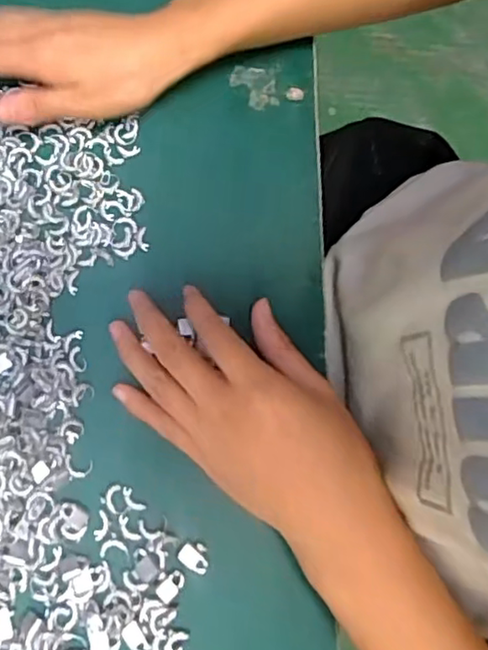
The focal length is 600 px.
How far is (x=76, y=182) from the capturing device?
33.6 centimetres

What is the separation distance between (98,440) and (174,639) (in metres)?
0.099

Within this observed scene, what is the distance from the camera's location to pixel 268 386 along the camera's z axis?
0.298 metres

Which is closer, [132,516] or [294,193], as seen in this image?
[132,516]

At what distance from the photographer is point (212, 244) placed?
353mm

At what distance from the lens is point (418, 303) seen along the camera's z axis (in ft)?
0.929

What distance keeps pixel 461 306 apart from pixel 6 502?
23.1cm

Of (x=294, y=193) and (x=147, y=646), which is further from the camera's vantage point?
(x=294, y=193)

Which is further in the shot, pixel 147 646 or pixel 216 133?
pixel 216 133

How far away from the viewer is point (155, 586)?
32.7cm

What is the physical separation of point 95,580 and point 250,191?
0.740 feet

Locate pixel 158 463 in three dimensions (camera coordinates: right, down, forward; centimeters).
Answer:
(-4.8, 7.0, 33.5)

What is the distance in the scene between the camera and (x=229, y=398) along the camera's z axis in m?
0.303

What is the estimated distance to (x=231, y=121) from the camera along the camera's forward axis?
36.2 cm

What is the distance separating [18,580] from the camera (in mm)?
316

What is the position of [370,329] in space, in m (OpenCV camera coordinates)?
(0.060, -0.002, 0.332)

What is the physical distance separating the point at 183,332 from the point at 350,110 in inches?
38.67

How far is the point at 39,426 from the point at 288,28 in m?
0.262

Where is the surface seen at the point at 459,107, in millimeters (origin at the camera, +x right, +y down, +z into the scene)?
(413, -442, 1251)

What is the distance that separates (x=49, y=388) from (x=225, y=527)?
0.114 metres

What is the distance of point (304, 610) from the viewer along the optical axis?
34.3 centimetres
